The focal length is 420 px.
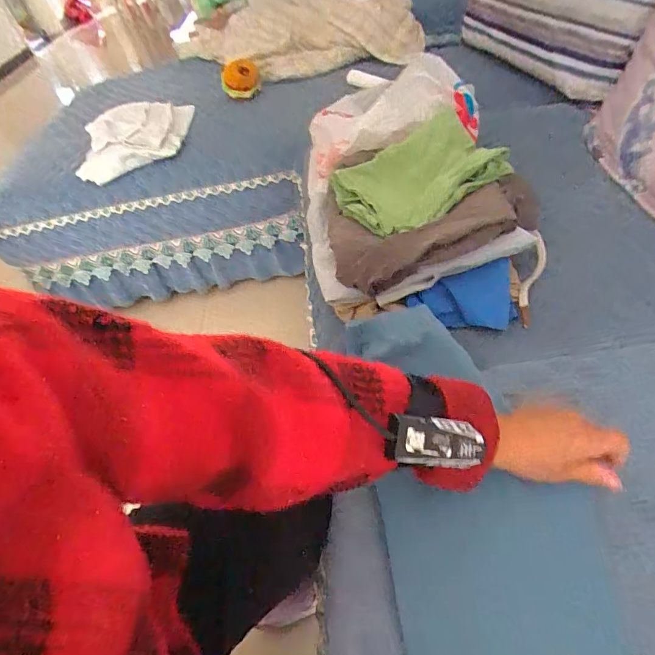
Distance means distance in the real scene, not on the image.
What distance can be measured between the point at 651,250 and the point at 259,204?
824mm

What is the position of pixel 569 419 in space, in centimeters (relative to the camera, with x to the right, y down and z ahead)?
(22.0, 8.4, 37.3)

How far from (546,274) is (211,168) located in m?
0.77

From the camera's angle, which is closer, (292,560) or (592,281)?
(292,560)

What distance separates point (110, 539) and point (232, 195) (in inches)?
37.13

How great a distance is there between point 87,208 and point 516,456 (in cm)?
105.3

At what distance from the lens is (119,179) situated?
1.00 metres

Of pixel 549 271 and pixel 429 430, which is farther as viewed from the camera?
pixel 549 271

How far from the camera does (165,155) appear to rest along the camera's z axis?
99.5 cm

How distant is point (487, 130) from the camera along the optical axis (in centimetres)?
90.4

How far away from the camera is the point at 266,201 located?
3.525 ft

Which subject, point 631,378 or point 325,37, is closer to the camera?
point 631,378

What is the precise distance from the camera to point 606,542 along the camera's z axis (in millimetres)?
352

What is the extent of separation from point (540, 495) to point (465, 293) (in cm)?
25.8

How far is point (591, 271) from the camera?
621 millimetres

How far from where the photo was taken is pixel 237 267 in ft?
3.99

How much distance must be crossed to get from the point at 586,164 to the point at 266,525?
86.1cm

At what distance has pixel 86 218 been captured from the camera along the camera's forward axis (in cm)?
104.9

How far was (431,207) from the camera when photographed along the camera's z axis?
1.920 feet

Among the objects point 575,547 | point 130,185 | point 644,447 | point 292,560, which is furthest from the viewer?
point 130,185

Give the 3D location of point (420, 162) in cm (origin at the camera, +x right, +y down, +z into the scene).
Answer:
(14.4, -25.1, 65.4)

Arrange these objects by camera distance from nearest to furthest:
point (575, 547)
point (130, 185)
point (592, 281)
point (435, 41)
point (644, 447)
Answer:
point (575, 547) < point (644, 447) < point (592, 281) < point (130, 185) < point (435, 41)

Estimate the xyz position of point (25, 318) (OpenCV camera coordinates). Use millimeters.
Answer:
(-133, -3, 194)
